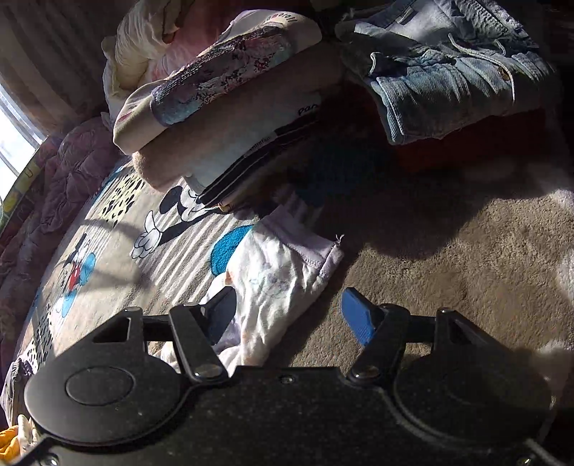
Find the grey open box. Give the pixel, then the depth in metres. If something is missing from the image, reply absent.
absent

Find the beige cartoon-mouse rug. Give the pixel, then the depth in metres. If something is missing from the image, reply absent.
(448,258), 0.167 metres

